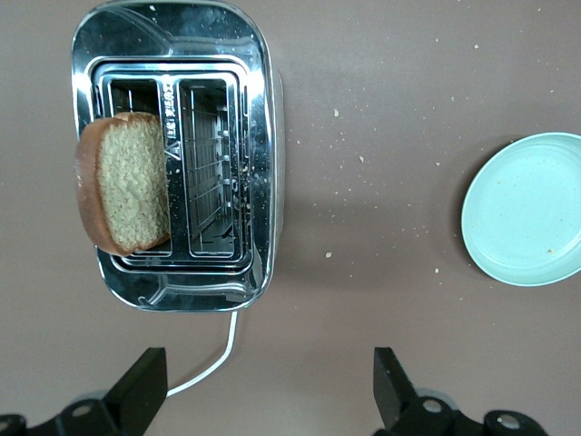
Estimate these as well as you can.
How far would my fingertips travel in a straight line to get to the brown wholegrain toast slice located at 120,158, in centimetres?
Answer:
About 17.4 centimetres.
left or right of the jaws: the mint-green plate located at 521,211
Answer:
Hmm, right.
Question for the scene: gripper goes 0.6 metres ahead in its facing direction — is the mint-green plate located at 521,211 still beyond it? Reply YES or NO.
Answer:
NO
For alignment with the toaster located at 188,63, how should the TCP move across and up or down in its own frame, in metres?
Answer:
The sideways and vertical offset from the gripper's axis to the toaster located at 188,63 is 0.065 metres left and 0.168 metres up.
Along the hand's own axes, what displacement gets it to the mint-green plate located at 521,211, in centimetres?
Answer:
It's 30.9 centimetres right, 5.1 centimetres up and 29.9 centimetres forward.
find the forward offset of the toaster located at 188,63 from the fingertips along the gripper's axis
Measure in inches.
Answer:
4.0 inches ahead.
